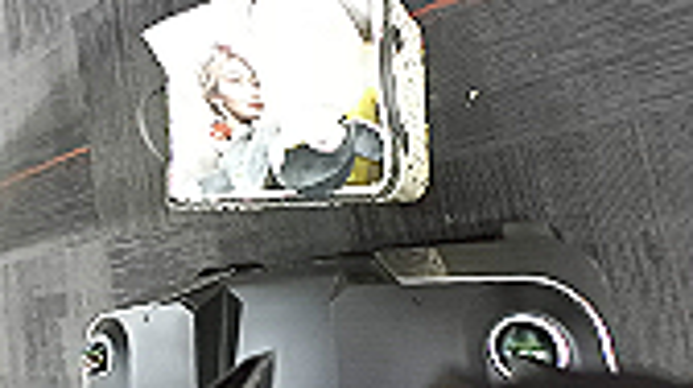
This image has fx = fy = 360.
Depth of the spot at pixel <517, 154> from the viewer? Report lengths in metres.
Estimated at 0.536 m.
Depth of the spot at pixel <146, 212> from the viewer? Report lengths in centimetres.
The camera is 86.7 cm from the spot at pixel <146, 212>.
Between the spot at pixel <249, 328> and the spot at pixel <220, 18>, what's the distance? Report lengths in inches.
Looks like 16.3 in.
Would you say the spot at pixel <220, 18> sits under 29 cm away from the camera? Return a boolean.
False
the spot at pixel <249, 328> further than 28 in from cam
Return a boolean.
False
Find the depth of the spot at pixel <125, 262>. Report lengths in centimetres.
Roughly 90.1 cm.
